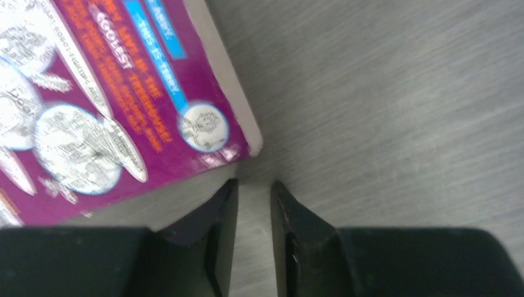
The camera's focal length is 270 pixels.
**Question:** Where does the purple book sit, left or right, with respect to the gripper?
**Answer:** Left

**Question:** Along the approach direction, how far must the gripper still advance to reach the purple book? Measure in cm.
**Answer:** 1.1 cm

